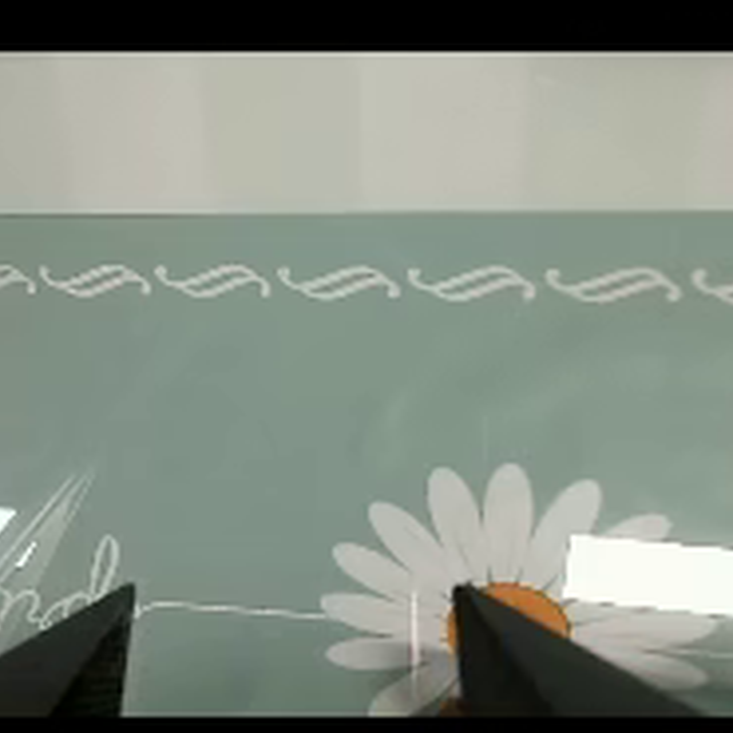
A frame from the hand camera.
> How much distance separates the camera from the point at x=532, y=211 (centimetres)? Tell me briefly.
Along the camera's viewing axis, the point at x=532, y=211 is 24.0 centimetres out.
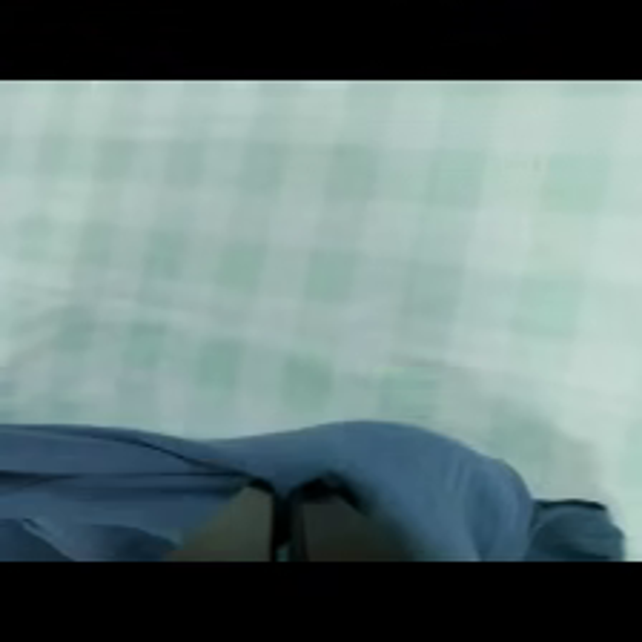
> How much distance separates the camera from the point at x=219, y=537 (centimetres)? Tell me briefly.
Along the camera's viewing axis, the point at x=219, y=537 is 14.2 centimetres out.
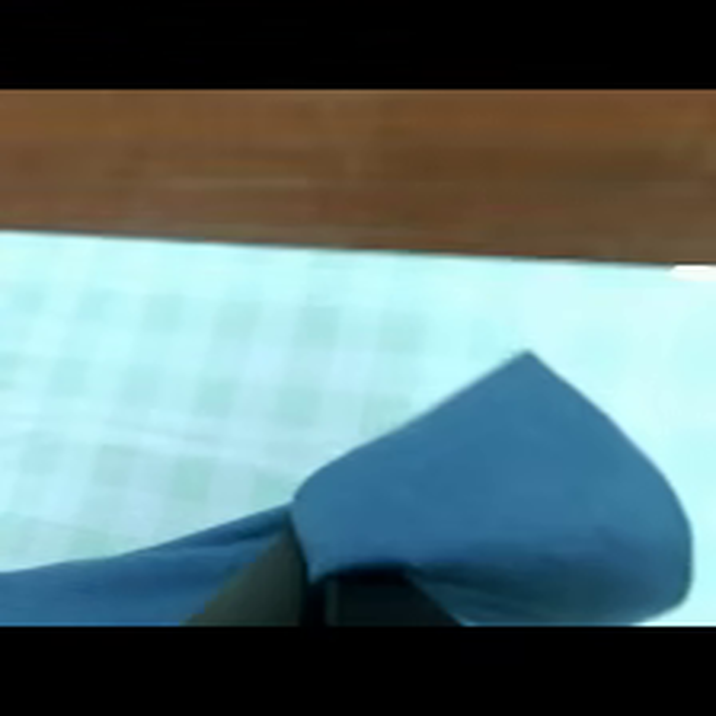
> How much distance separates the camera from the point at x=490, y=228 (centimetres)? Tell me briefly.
Along the camera's viewing axis, the point at x=490, y=228 is 56.2 centimetres out.
